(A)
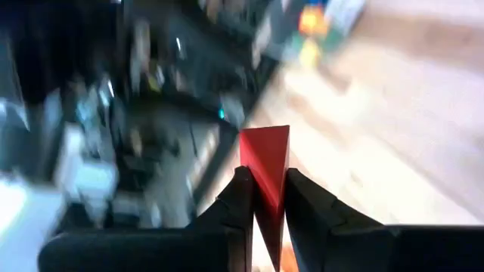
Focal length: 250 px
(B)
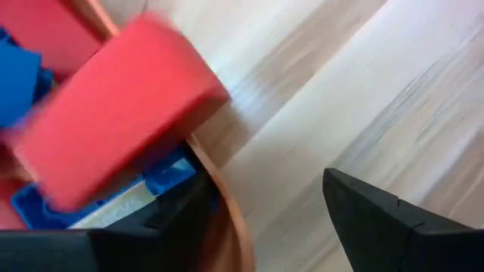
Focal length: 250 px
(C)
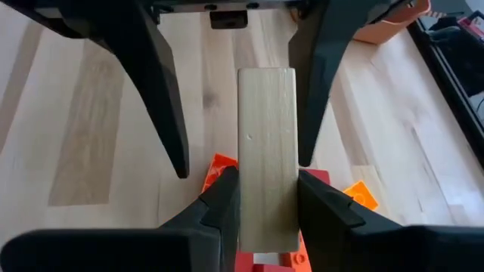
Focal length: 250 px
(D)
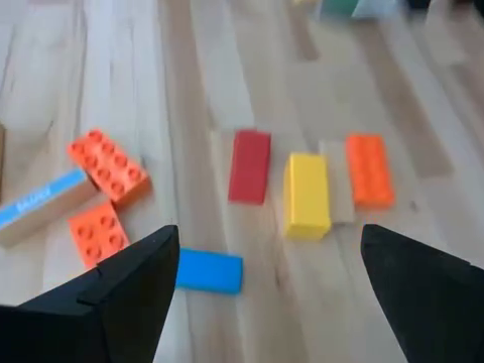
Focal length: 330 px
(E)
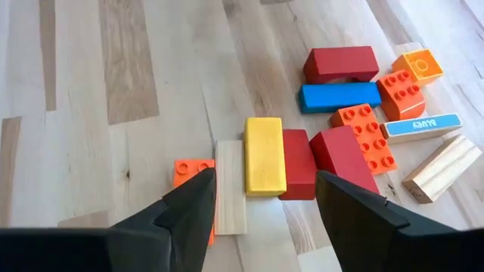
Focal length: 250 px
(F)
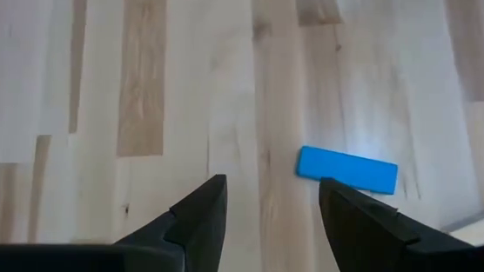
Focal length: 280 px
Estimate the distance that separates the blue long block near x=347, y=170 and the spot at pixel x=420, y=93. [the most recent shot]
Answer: Approx. 9.6cm.
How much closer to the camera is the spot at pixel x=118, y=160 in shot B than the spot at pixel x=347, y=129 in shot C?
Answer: 25.1cm.
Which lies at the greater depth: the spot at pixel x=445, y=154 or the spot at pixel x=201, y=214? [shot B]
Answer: The spot at pixel x=445, y=154.
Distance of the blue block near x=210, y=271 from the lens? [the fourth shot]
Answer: Approx. 22.6cm.
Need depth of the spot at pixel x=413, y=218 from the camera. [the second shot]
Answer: Approx. 6.2cm.
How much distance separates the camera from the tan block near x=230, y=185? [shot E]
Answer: Approx. 19.6cm.
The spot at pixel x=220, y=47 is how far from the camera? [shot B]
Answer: Approx. 14.7cm.
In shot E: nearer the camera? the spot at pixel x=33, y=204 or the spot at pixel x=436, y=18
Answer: The spot at pixel x=33, y=204.
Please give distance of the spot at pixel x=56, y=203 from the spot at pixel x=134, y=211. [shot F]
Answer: Approx. 7.9cm.
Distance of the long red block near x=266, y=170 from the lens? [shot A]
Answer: Approx. 9.0cm.
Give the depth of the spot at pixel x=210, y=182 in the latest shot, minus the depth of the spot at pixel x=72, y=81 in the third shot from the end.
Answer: -20.9cm.
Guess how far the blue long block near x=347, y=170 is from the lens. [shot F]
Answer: Approx. 22.0cm.
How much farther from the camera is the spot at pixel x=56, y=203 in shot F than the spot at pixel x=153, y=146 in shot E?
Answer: 5.1cm.
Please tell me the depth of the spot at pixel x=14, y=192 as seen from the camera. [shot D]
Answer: Approx. 25.1cm.
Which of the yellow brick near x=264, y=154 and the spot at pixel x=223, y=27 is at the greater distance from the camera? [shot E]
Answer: The spot at pixel x=223, y=27.
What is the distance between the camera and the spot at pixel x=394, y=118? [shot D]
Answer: Approx. 32.9cm.
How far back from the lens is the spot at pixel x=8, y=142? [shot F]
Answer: Approx. 28.9cm.
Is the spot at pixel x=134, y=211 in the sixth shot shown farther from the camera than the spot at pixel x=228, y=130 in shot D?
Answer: No.
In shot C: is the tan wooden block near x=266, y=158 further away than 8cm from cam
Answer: Yes.
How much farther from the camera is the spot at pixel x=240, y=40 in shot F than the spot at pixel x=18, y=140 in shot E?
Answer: 6.3cm.
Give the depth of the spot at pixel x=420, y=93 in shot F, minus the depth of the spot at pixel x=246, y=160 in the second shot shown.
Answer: 9.1cm.
